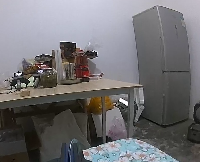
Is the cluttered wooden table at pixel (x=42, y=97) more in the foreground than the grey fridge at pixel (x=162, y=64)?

Yes

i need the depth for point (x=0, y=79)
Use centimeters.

135.8 cm

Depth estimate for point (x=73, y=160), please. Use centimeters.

9.1 cm

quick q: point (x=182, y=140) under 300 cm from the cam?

Yes

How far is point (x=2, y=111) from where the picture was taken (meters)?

1.358 m

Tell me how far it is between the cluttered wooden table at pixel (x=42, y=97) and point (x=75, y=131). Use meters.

0.717 m

